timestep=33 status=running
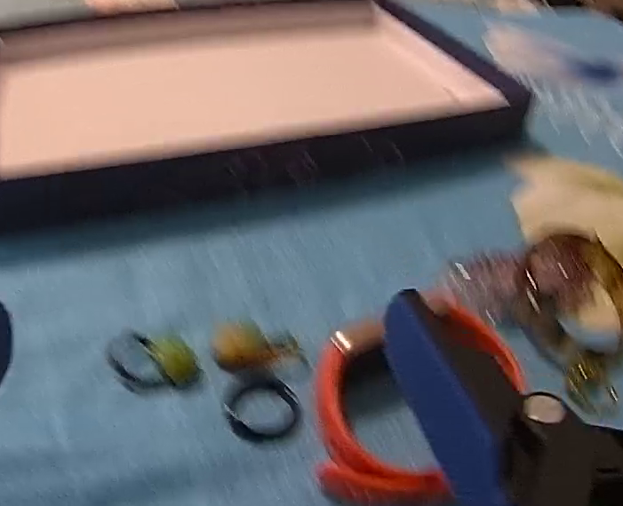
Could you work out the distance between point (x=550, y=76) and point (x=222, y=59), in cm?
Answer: 26.2 cm.
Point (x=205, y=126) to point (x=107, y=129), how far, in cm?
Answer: 5.5 cm.
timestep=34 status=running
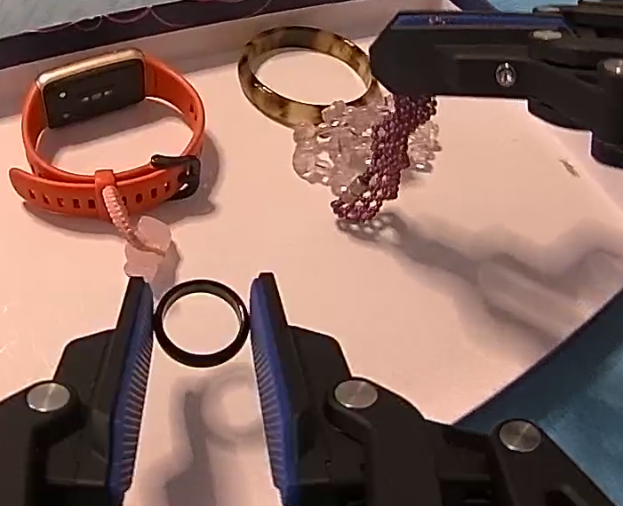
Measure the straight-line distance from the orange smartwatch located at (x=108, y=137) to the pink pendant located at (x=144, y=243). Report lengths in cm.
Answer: 5.6 cm.
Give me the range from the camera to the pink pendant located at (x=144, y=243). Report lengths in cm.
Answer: 16.4 cm.
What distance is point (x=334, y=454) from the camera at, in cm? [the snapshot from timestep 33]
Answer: 16.0 cm.
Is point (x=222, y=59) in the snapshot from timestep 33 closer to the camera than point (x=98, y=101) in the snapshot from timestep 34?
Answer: No.
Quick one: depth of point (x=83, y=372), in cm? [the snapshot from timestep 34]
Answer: 8.8 cm.
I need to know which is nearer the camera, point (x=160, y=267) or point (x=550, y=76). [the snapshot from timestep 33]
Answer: Point (x=160, y=267).
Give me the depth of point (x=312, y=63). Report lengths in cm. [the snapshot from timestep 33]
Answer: 36.4 cm.
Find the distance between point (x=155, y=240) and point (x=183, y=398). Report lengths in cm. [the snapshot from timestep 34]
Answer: 5.1 cm.
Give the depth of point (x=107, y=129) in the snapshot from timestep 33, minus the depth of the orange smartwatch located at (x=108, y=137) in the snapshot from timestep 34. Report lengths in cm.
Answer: 8.5 cm.
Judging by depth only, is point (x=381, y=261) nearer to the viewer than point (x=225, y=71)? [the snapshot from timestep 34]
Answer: Yes.
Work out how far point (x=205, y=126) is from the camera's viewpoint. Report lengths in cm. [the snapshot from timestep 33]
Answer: 29.0 cm.
